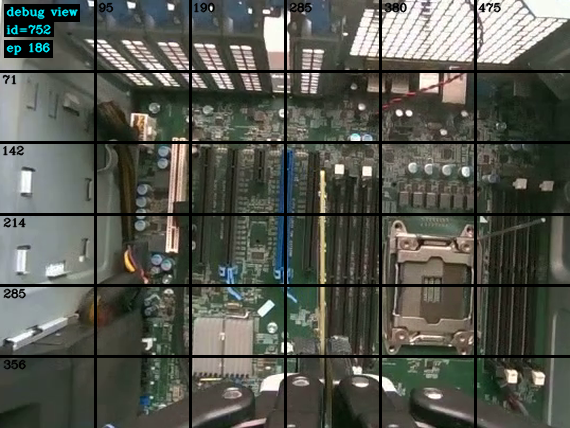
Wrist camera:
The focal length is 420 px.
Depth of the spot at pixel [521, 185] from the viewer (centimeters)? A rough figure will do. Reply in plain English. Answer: I'd estimate 30 cm.
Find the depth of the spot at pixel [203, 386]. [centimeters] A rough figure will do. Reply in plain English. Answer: It's about 32 cm away.
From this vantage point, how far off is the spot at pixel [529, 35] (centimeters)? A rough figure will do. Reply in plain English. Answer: Somewhere near 24 cm.
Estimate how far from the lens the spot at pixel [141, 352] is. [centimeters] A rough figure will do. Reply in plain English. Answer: I'd estimate 32 cm.
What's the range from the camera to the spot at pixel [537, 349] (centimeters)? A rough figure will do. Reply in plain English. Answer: The depth is 31 cm.
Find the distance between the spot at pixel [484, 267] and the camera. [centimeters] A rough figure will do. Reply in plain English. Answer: The spot at pixel [484, 267] sits about 32 cm away.
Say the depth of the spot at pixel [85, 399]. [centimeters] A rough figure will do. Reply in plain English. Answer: The spot at pixel [85, 399] sits about 23 cm away.
